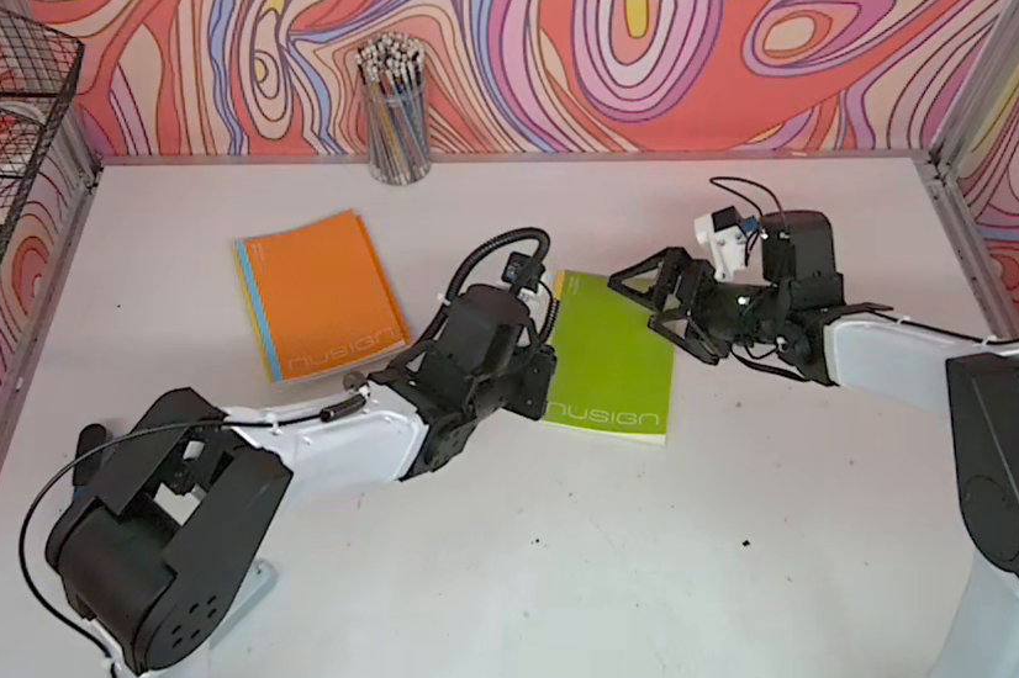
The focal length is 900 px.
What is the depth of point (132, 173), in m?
1.247
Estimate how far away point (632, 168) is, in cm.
125.2
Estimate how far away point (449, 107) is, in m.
1.205
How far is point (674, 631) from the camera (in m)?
0.850
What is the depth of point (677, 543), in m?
0.897
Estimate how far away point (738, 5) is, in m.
1.093
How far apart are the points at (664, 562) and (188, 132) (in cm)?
81.5
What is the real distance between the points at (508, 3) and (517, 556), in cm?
63.4
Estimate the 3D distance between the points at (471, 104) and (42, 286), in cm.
59.7
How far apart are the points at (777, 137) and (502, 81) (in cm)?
39.0
